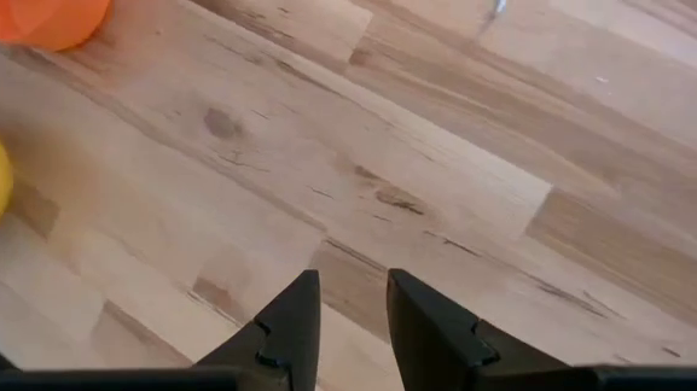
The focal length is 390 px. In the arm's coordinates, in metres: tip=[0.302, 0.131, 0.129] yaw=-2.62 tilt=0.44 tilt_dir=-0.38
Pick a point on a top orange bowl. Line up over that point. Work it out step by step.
Top orange bowl: pixel (51, 24)
Where the gripper would land: (402, 242)
Gap right in the image ≈ -0.224 m
Gap up in the image ≈ 0.142 m
Image right, in the arm's axes = (cos(yaw), sin(yaw)) = (cos(-2.62), sin(-2.62)) = (-0.867, -0.498)
Image up, in the arm's axes = (-sin(yaw), cos(yaw)) = (0.498, -0.867)
Move = gap right × image right + gap up × image up = -0.224 × (-0.867, -0.498) + 0.142 × (0.498, -0.867) = (0.265, -0.012) m
Target = tip + move = (0.302, 0.131) + (0.265, -0.012) = (0.567, 0.119) m
Distance to move = √(0.265² + (-0.012)²) = 0.265 m
Lined up before moving (within 0.02 m)? 0.265 ≥ 0.02, so no
